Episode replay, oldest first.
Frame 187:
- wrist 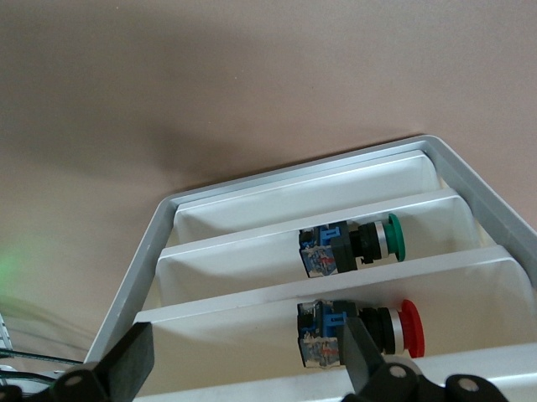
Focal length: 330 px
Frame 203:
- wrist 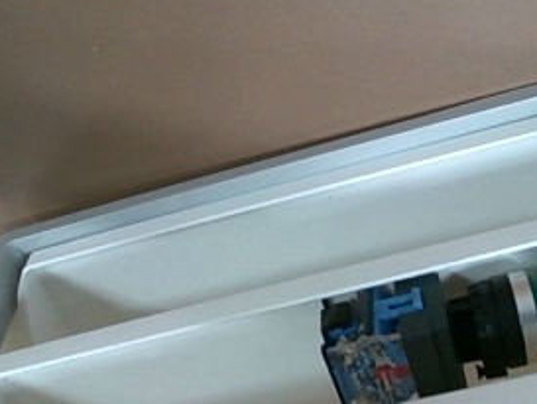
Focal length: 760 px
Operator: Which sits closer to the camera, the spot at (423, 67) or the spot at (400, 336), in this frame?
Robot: Closer: the spot at (400, 336)
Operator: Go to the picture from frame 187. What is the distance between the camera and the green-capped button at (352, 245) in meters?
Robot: The depth is 0.242 metres.
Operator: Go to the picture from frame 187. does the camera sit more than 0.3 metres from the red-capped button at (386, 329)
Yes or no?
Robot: No.
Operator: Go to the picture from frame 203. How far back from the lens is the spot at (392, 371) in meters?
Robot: Around 0.226 metres.
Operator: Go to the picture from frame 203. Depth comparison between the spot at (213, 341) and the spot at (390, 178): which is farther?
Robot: The spot at (390, 178), I'd say.
